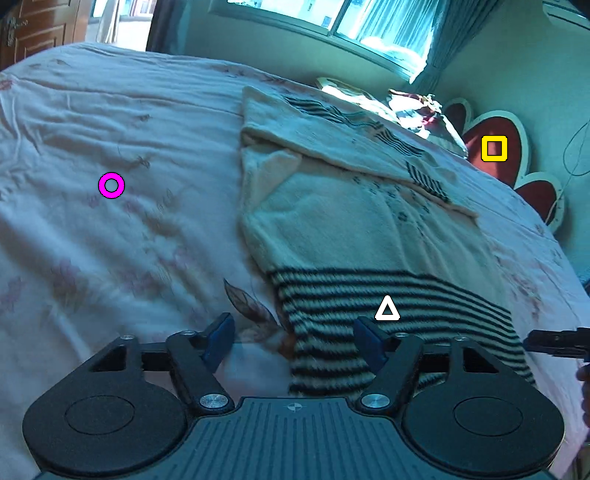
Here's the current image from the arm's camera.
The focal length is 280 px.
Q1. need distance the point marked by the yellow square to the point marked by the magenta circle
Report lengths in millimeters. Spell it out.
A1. two thousand sixty-one millimetres

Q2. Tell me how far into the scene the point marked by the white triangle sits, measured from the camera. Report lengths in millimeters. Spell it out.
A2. two hundred five millimetres

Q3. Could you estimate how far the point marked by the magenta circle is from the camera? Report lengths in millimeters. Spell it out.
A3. one hundred eighty-four millimetres

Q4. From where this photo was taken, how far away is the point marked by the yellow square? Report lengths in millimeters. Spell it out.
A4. one thousand four hundred thirteen millimetres

